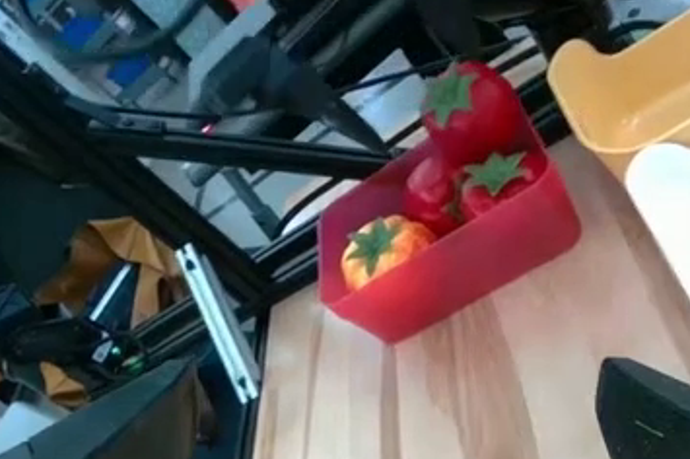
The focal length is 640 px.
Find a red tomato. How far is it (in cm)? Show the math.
Location: (430, 199)
Edge pixels: (431, 230), (434, 156)
Size in the image = √((434 − 431)² + (230 − 156)²) = 74 px
Physical size ≈ 5.5 cm
Depth = focal length × physical size ÷ size in the image = 640 × 5.5 ÷ 74 = 47.6 cm
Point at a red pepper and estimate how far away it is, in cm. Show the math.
Location: (498, 179)
Edge pixels: (461, 199), (539, 152)
Size in the image = √((539 − 461)² + (199 − 152)²) = 91 px
Physical size ≈ 6.0 cm
Depth = focal length × physical size ÷ size in the image = 640 × 6.0 ÷ 91 = 42.2 cm
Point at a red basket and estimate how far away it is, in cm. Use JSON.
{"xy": [523, 232], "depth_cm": 41.4}
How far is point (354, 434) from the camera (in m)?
0.455
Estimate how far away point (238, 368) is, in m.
0.563
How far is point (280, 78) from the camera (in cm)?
32.5
